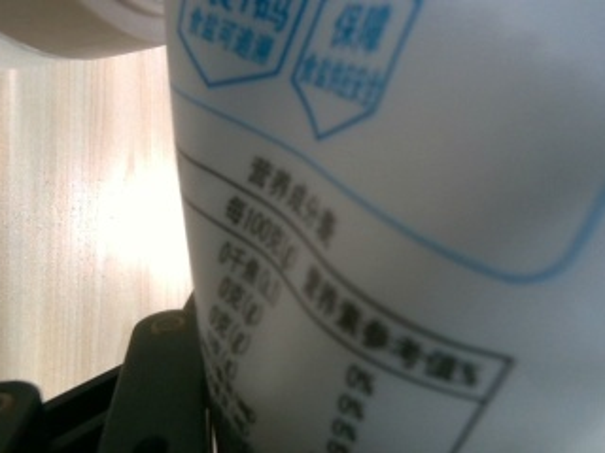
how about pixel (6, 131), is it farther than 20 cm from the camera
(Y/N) N
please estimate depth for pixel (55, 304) 15.4 cm
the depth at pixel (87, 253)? 17.2 cm
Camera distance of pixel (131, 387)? 6.6 cm
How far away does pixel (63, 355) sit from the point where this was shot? 15.5 cm
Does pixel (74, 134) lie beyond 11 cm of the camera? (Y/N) Y
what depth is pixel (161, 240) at 22.8 cm
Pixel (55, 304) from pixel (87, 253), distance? 2.6 cm
